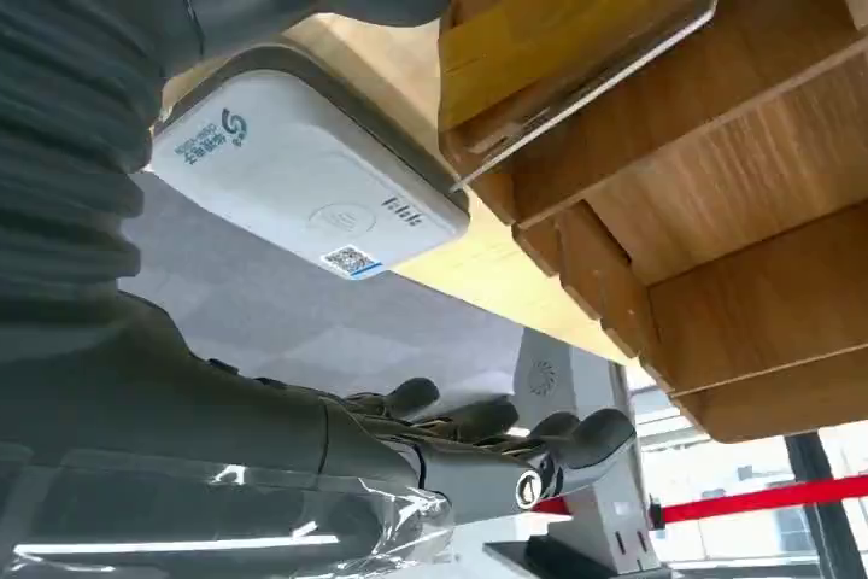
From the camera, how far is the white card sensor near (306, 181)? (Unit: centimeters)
22.3 centimeters
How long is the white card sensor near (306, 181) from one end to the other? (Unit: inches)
4.9 inches
